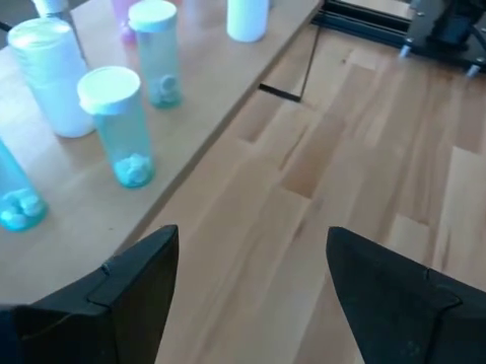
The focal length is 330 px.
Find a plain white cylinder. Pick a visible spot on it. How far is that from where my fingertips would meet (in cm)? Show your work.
Where the fingertips would meet: at (260, 242), depth ≈ 11.0 cm
Plain white cylinder: at (244, 26), depth ≈ 27.2 cm
Forward = object depth − fingertip depth = 27.2 − 11.0 = 16.2 cm
Right of the fingertips ≈ 0.2 cm
Down from the fingertips ≈ -15.1 cm
Total distance = √(forward² + right² + down²) = √(16.2² + 0.2² + (-15.1)²) = 22.1 cm
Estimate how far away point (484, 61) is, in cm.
50.4
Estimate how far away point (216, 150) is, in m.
0.41
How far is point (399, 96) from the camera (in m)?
0.48
